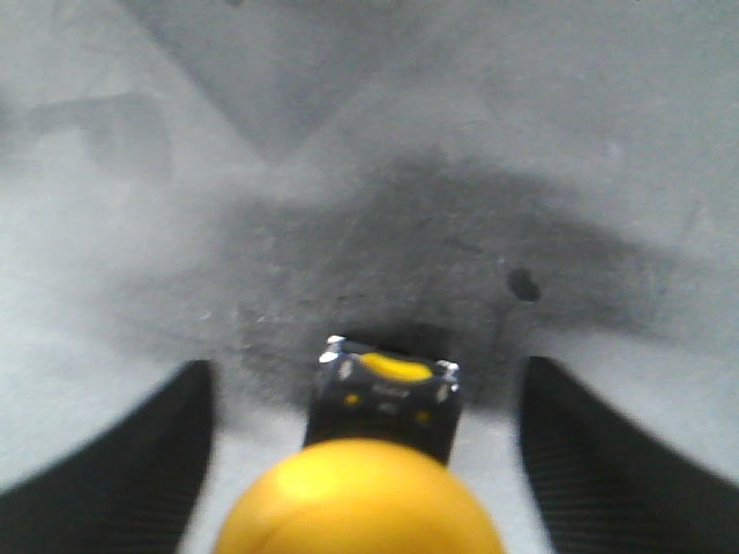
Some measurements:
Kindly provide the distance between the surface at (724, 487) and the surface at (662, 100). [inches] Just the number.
3.9
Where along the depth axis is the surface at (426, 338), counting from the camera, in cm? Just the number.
14.5
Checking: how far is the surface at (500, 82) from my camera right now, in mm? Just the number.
141
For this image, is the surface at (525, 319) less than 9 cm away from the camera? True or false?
false
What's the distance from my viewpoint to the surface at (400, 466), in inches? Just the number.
3.5
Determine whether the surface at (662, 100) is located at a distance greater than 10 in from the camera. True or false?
false
